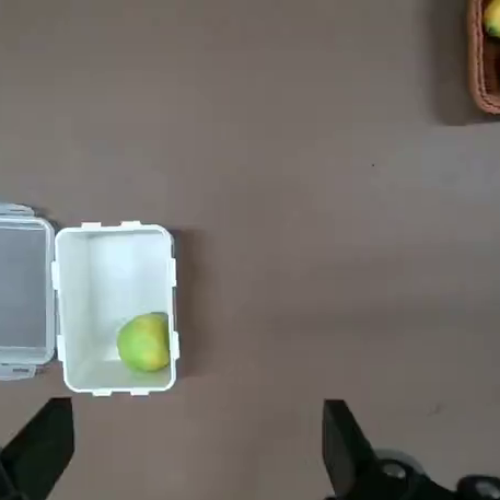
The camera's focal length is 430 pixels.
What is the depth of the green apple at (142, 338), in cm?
61.0
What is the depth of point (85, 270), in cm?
62.6
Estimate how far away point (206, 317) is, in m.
0.653
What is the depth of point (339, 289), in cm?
64.8
